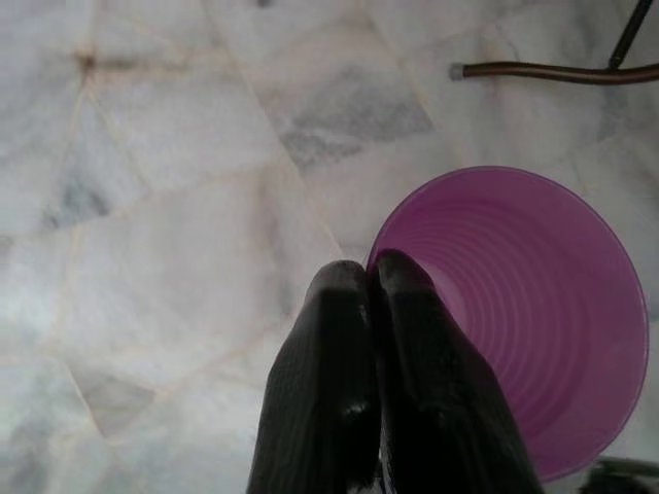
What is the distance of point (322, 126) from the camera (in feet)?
2.386

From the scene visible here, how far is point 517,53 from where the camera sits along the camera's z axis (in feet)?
2.637

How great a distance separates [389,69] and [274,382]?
78.7 cm

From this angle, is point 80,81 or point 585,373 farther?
point 80,81

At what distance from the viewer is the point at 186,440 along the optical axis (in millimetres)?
638

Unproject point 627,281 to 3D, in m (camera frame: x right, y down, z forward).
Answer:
(0.076, 0.009, 0.107)

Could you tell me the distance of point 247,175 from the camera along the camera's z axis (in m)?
0.701

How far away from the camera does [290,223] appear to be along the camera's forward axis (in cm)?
69.3

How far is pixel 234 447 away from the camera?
25.24 inches

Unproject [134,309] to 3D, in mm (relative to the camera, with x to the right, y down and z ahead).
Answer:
(-317, 101, 662)

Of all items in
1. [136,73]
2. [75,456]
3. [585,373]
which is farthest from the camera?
[136,73]

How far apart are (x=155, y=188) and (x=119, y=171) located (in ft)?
0.223

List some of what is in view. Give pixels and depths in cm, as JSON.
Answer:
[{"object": "purple plastic cup", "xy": [536, 309], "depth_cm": 12.9}]

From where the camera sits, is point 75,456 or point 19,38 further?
point 19,38

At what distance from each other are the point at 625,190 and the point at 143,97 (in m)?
0.897

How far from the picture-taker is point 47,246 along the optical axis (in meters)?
0.668

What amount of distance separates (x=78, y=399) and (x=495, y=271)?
0.708 metres

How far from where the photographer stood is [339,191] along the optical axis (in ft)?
2.319
